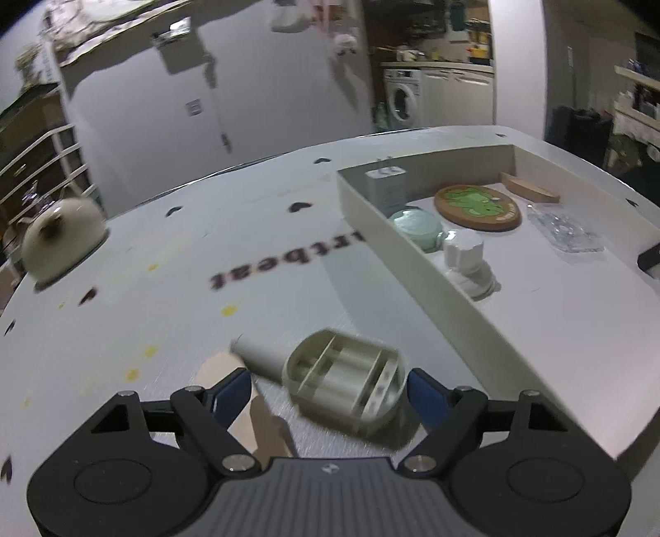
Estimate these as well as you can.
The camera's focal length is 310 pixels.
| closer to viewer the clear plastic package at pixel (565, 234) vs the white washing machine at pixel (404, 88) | clear plastic package |
